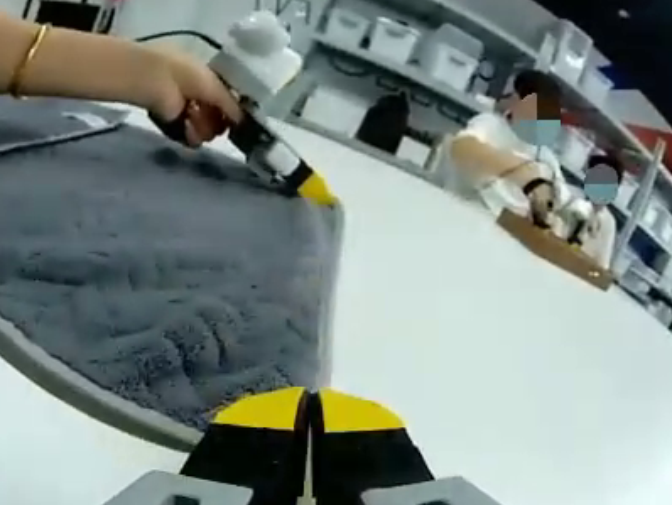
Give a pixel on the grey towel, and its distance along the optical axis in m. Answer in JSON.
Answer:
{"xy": [125, 262], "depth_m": 0.142}

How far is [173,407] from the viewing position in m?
0.100

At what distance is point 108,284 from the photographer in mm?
128

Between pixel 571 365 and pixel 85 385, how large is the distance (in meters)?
0.347

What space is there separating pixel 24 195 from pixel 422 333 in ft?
0.837

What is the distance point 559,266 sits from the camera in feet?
2.510

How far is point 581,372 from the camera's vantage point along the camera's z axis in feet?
0.848

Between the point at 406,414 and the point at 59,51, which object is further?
the point at 59,51

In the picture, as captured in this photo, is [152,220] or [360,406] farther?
[152,220]

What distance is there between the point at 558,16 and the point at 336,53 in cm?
214.9

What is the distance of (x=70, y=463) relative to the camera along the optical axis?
0.212 ft

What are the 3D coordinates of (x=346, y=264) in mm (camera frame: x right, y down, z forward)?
(8, 9, 267)

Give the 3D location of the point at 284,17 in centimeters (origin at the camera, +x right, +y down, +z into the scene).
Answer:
(-35.7, -180.0, 229.8)

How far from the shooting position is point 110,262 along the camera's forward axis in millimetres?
136

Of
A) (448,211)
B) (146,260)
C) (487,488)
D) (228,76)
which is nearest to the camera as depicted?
(487,488)

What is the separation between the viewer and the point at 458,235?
53.7 centimetres

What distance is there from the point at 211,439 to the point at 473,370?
0.172 m

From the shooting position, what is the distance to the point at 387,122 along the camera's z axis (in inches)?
93.57
